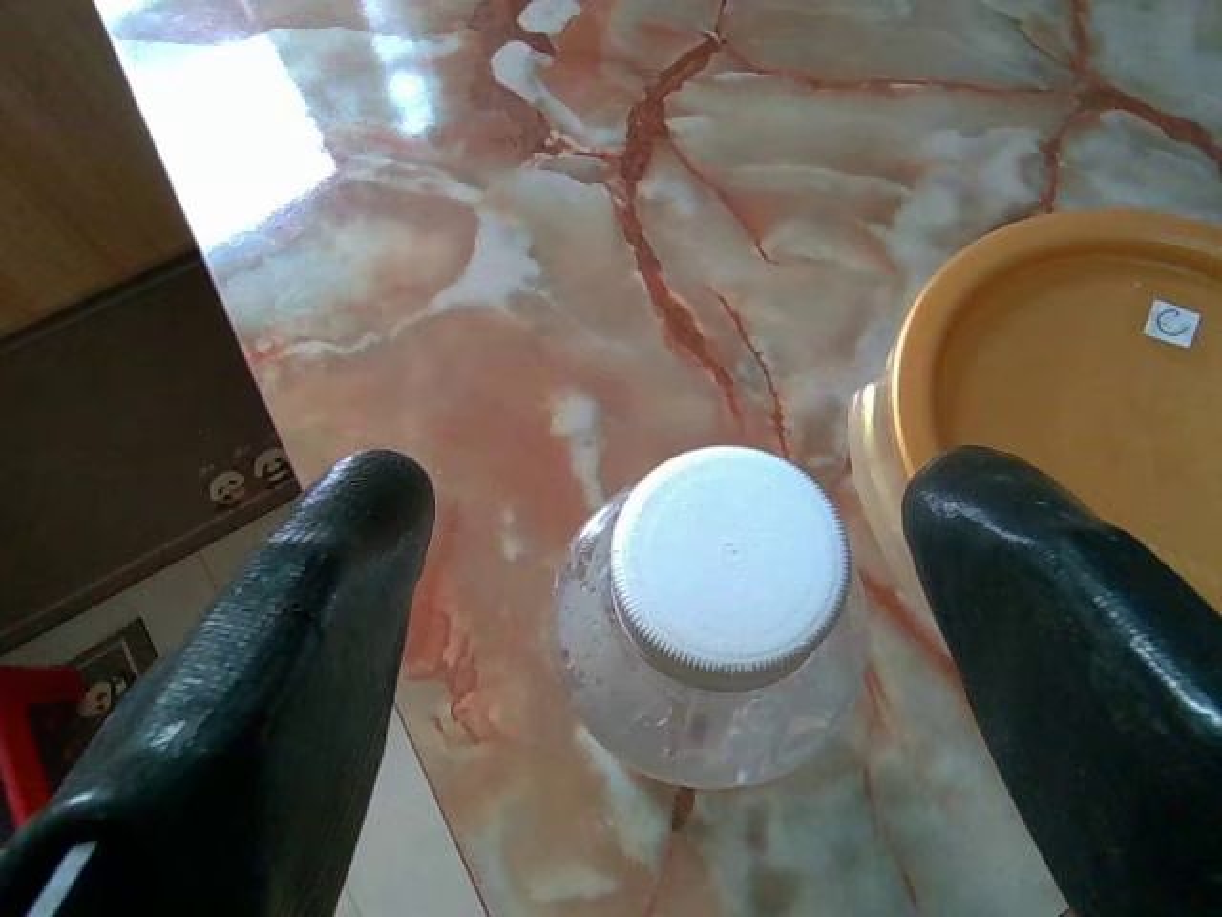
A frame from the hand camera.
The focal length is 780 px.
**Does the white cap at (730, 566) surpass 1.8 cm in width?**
Yes.

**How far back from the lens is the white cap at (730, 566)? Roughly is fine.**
I'd say 10 cm.

